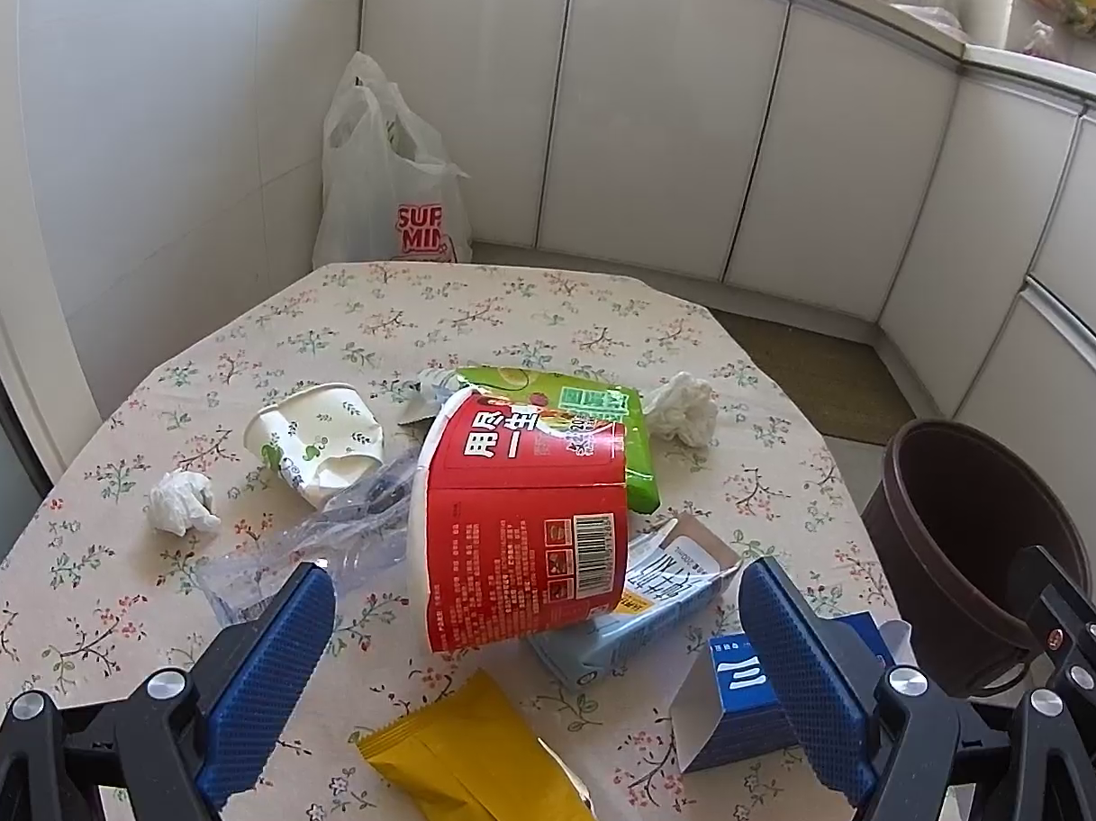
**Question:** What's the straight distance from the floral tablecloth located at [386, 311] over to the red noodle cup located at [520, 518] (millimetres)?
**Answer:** 371 millimetres.

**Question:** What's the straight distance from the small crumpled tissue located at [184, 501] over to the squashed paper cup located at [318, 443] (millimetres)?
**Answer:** 97 millimetres.

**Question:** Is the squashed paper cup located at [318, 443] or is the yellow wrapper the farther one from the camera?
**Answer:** The squashed paper cup.

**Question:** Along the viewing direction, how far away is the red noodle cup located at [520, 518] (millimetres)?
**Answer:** 216 millimetres.

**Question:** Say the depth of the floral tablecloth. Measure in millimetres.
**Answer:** 526 millimetres.

